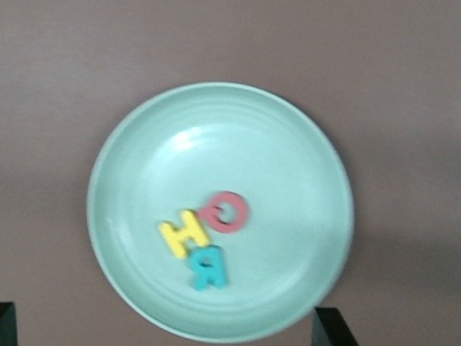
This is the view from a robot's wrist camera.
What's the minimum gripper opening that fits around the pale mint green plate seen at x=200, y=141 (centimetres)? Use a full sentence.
The real-world width of the pale mint green plate seen at x=200, y=141 is close to 20.0 cm.

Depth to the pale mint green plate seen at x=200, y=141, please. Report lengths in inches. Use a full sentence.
The pale mint green plate seen at x=200, y=141 lies at roughly 15.6 in from the camera.

